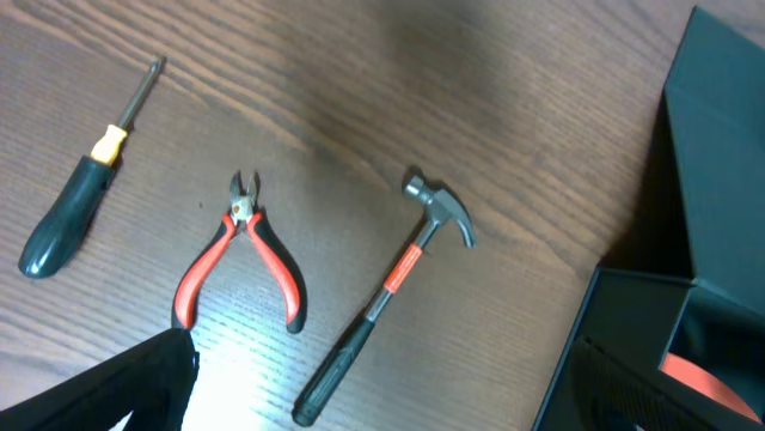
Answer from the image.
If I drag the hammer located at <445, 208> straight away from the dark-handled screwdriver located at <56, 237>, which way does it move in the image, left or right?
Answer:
right
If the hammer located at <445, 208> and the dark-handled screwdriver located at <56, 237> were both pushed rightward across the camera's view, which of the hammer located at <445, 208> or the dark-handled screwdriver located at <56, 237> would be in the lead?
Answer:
the hammer
